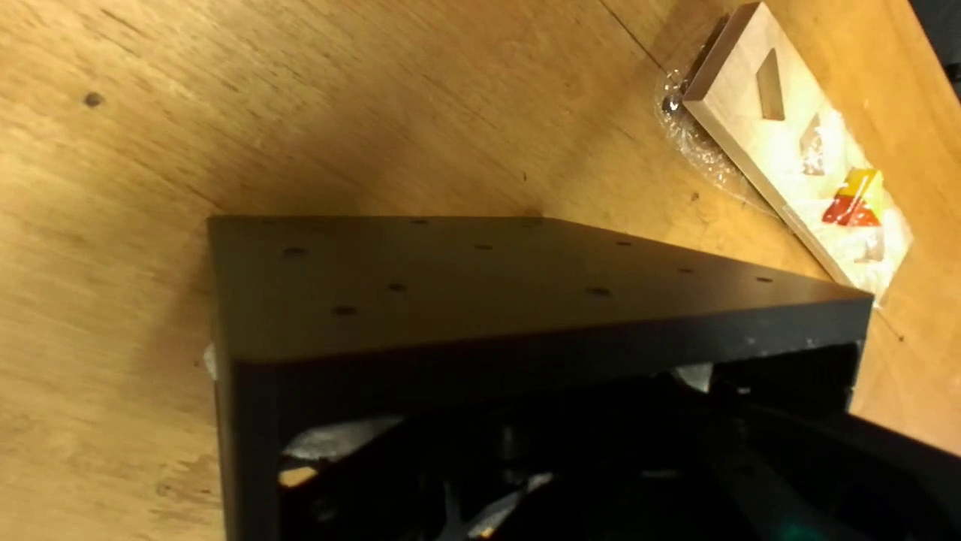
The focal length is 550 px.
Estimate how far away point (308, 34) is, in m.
0.182
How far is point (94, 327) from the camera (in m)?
0.173
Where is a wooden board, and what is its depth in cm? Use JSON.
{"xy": [755, 100], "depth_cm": 25.7}
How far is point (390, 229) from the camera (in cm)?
18.1
